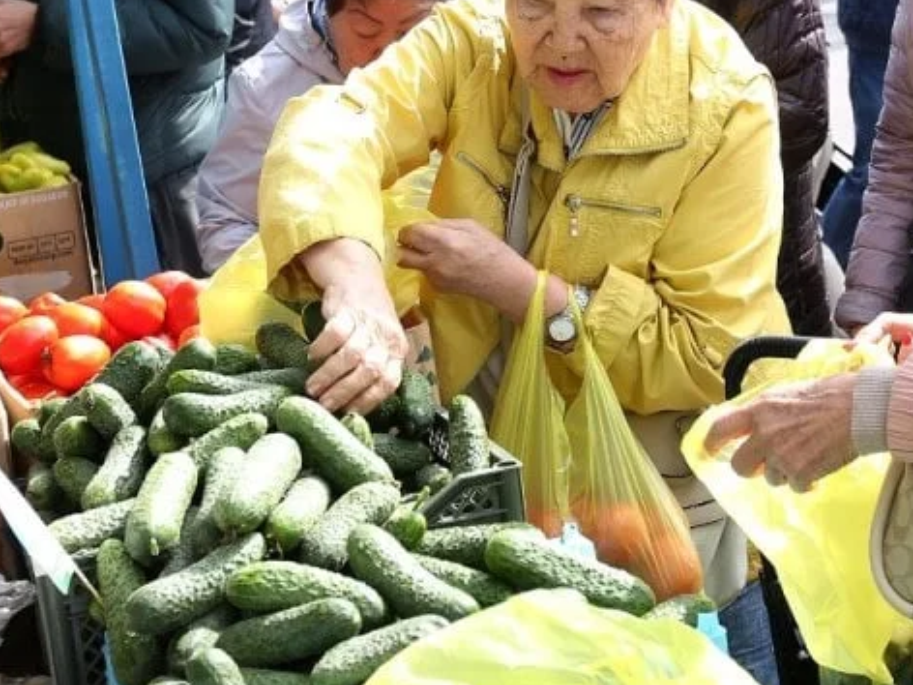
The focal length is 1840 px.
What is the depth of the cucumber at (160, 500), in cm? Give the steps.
Edge pixels: (183, 449), (144, 565)
True span ≈ 14.1 cm
Span in pixels = √((183 - 144)² + (565 - 449)²) = 122 px
Distance from the camera = focal length × true span / span in pixels = 1840 × 14.1 / 122 = 212.7 cm
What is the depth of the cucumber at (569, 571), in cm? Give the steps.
Edge pixels: (487, 539), (645, 614)
True span ≈ 19.3 cm
Span in pixels = √((645 - 487)² + (614 - 539)²) = 175 px
Distance from the camera = focal length × true span / span in pixels = 1840 × 19.3 / 175 = 202.9 cm
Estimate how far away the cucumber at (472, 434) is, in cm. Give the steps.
Edge pixels: (460, 395), (472, 472)
True span ≈ 10.1 cm
Span in pixels = √((472 - 460)² + (472 - 395)²) = 78 px
Distance from the camera = focal length × true span / span in pixels = 1840 × 10.1 / 78 = 238.3 cm
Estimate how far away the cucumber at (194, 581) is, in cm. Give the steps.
Edge pixels: (123, 625), (266, 550)
True span ≈ 17.2 cm
Span in pixels = √((266 - 123)² + (625 - 550)²) = 161 px
Distance from the camera = focal length × true span / span in pixels = 1840 × 17.2 / 161 = 196.6 cm
